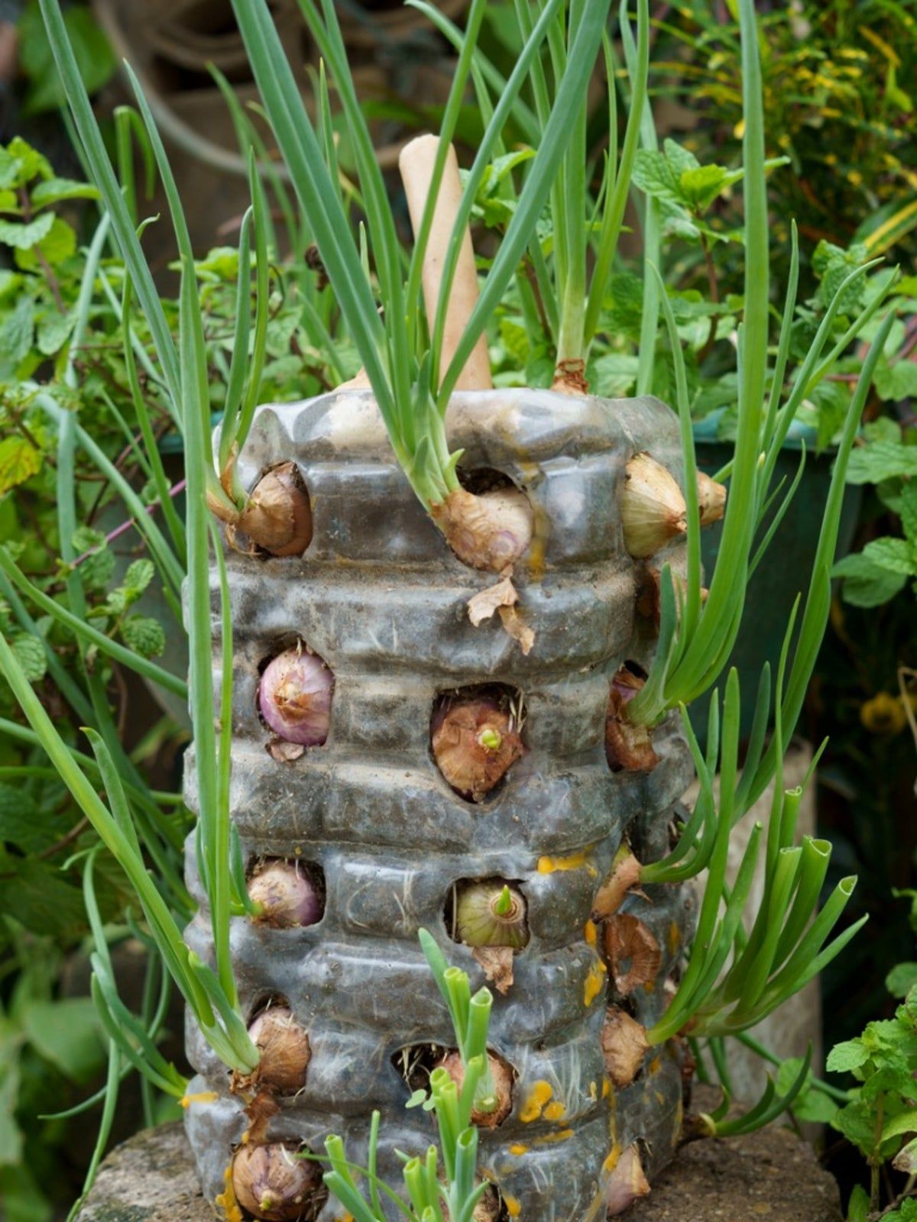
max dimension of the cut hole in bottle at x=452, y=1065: 4 cm
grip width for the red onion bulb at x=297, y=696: 2 cm
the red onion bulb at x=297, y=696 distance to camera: 62 cm
